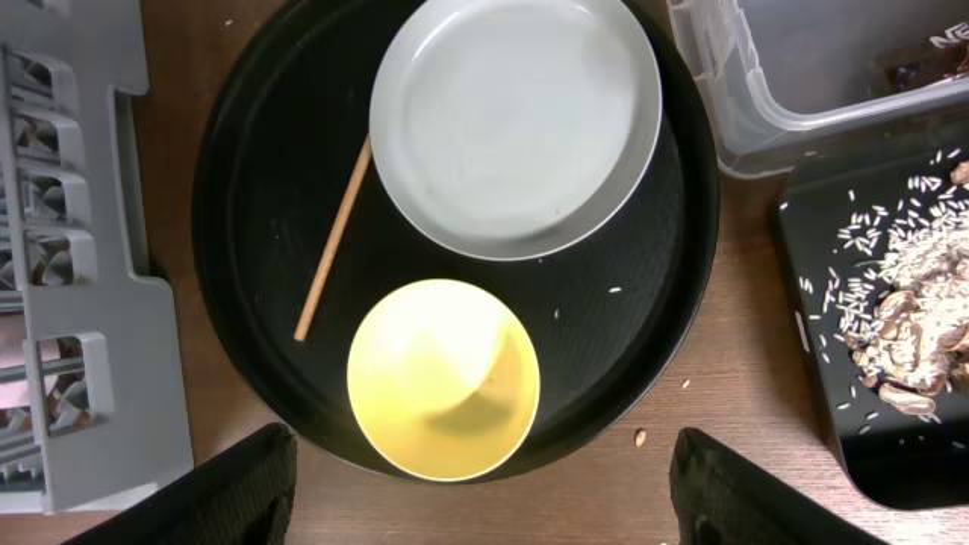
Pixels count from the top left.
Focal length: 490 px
Ignore everything else; how wide is the yellow bowl at column 442, row 373?
=> 117 mm
